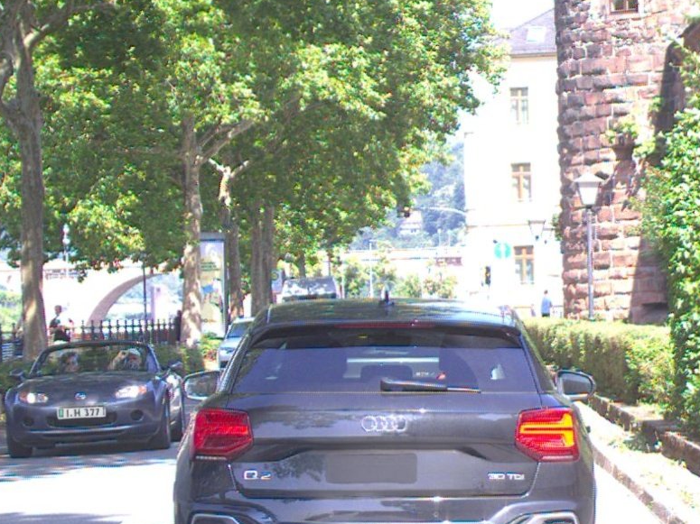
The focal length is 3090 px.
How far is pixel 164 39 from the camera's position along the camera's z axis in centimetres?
7318

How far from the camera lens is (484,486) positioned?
12.3m

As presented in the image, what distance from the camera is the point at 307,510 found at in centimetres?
1234

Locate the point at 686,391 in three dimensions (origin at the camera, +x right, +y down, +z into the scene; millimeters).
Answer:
(3438, 1316, 31468)

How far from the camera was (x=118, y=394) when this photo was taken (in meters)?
33.2

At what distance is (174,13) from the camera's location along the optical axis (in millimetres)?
72745

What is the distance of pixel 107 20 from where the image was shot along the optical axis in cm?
7279

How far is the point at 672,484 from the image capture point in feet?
75.0

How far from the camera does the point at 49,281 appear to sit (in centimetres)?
6481

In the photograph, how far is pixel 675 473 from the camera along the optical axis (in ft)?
79.2
